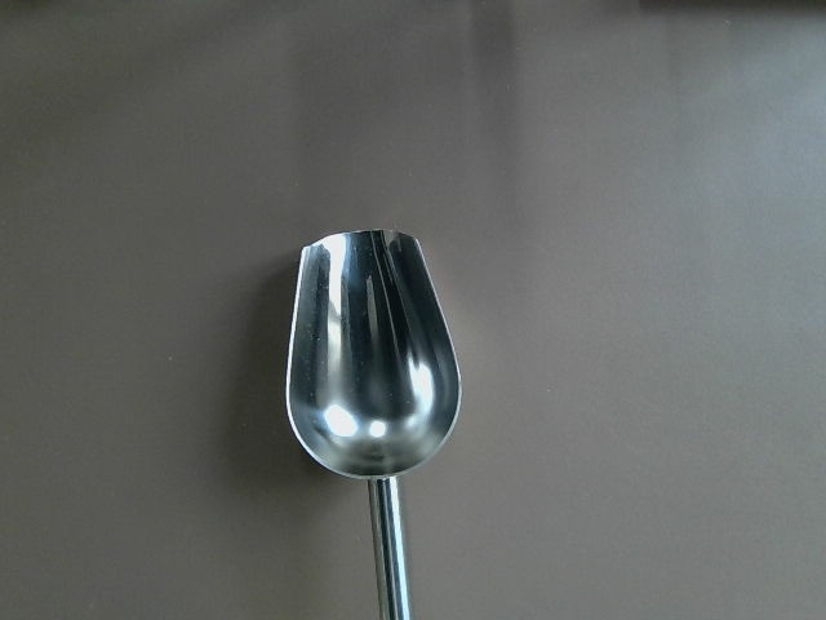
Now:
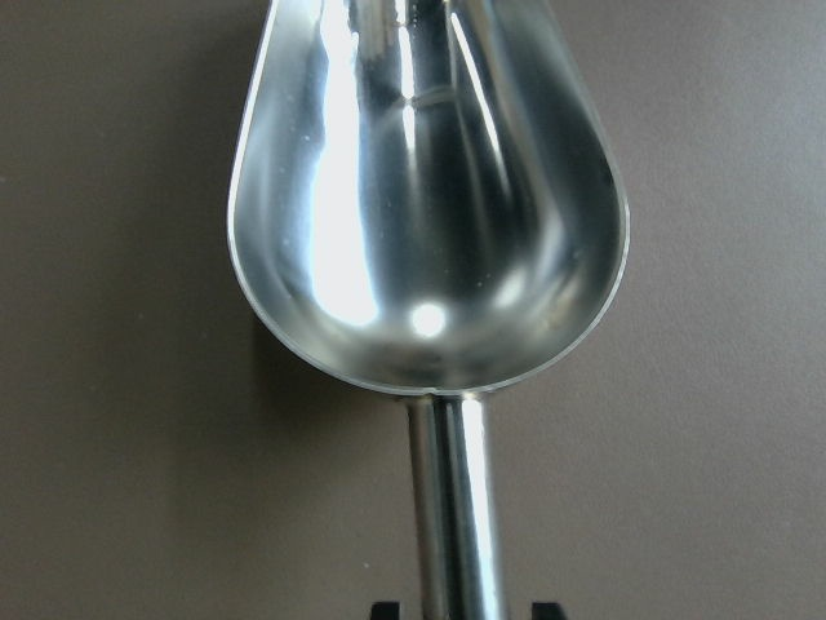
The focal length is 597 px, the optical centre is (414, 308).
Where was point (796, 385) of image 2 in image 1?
[570, 443]
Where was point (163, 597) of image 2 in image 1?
[265, 552]
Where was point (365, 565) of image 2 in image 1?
[357, 535]
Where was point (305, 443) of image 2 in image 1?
[326, 481]
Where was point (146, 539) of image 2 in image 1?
[255, 527]
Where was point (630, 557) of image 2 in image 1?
[484, 529]
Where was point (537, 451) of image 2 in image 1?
[438, 480]
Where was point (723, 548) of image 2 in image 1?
[530, 523]
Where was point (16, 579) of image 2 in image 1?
[198, 546]
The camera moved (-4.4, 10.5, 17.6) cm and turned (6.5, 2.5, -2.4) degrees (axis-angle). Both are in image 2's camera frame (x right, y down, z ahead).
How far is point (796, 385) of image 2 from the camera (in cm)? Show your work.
Match in image 1: (570, 443)
Lens distortion: small
With the camera's turn undone = (570, 443) rotated by (-6.5, -2.5, 2.4) degrees = (540, 521)
Parallax in x = 540 - 796 = -256 px
Pixels from centre = 540 - 414 = 126 px
Depth = (focal length × move right - pixels from centre × move ahead) / parallax = (597 × (-4.4) - 126 × 17.6) / (-256) = (-2626.8 - 2217.6) / (-256) = -4844.4 / (-256) = 18.9 cm
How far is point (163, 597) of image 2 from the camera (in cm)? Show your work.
Match in image 1: (265, 552)
Lens distortion: small
With the camera's turn undone = (265, 552) rotated by (-6.5, -2.5, 2.4) degrees = (216, 631)
Parallax in x = 216 - 163 = 53 px
Pixels from centre = 216 - 414 = -198 px
Depth = (focal length × move right - pixels from centre × move ahead) / parallax = (597 × (-4.4) - (-198) × 17.6) / 53 = (-2626.8 - (-3484.8)) / 53 = 858 / 53 = 16.2 cm
